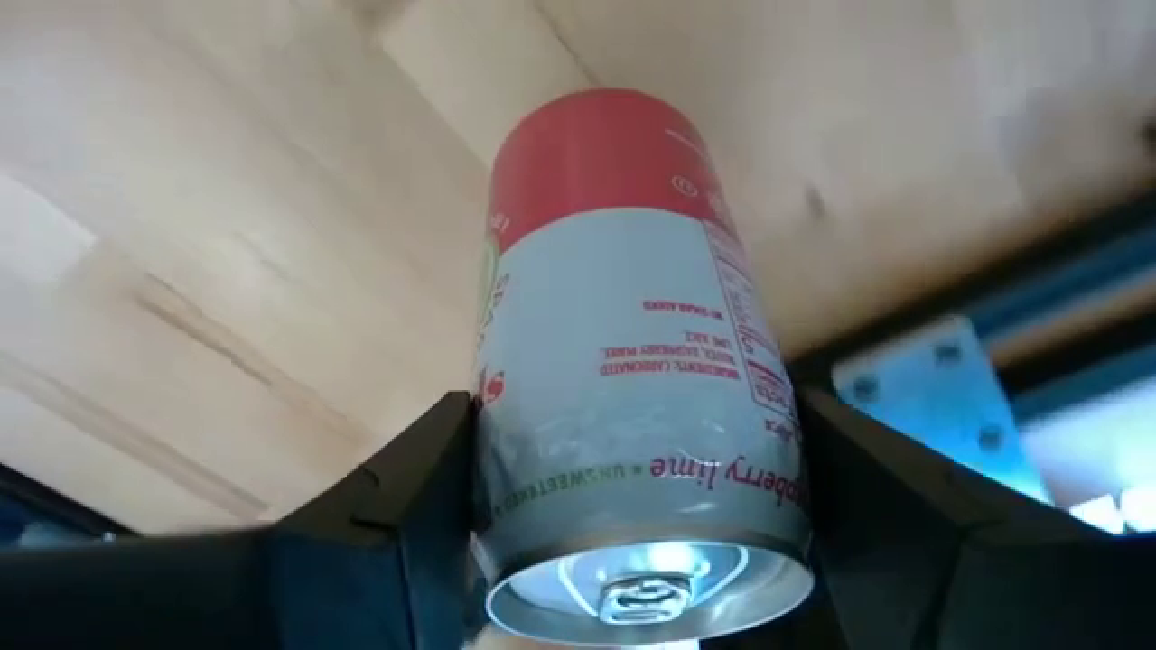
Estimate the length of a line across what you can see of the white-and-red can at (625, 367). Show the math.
Actual size ≈ 5.1 cm
Edges: (477, 367), (784, 367)
Apparent size = 784 - 477 = 307 px
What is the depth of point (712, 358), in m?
0.09
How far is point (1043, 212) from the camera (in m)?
0.20
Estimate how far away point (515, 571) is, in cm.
7.6
